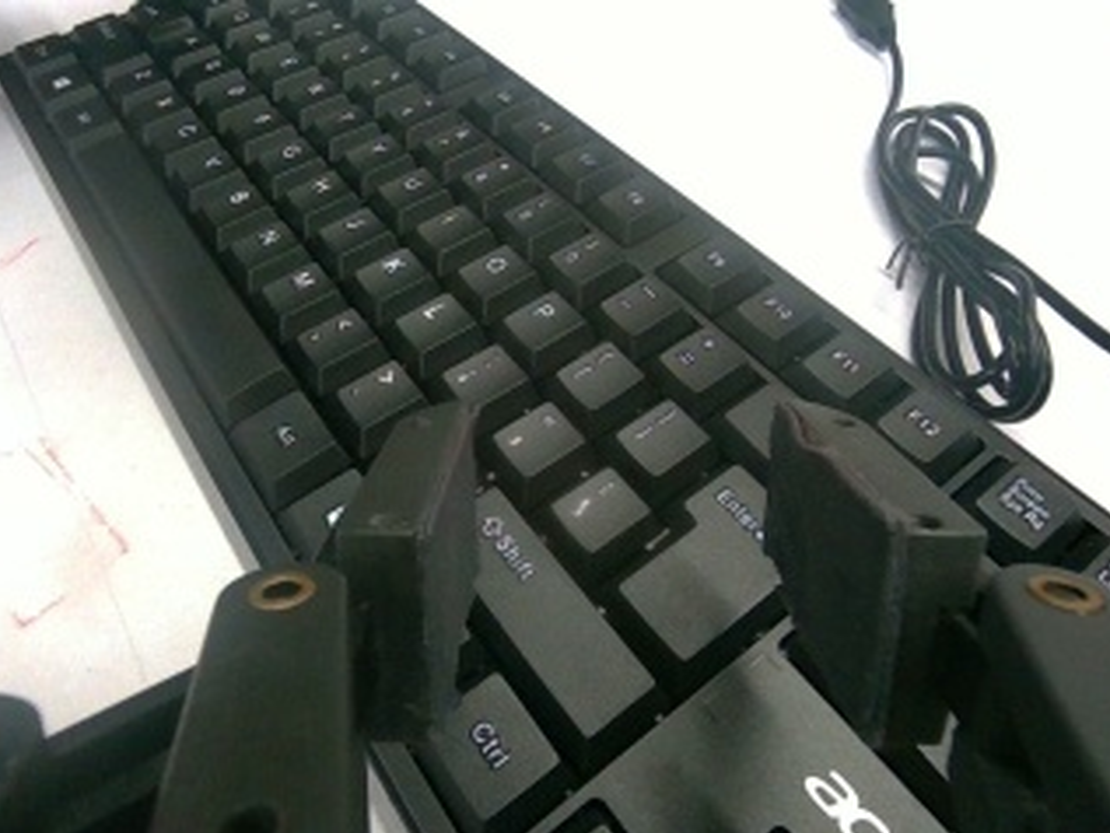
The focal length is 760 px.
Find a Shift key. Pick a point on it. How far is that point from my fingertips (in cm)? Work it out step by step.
Where the fingertips would meet: pixel (615, 463), depth ≈ 11.2 cm
Shift key: pixel (586, 684), depth ≈ 11.9 cm
Ahead = object depth − fingertip depth = 11.9 − 11.2 = 0.7 cm
Right of the fingertips ≈ -0.4 cm
Down from the fingertips ≈ 3.5 cm
Distance = √(ahead² + right² + down²) = √(0.7² + (-0.4)² + 3.5²) = 3.6 cm
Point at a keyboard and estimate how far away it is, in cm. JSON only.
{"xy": [383, 243], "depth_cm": 18.0}
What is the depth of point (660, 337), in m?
0.160
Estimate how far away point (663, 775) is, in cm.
11.4
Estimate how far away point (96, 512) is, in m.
0.161
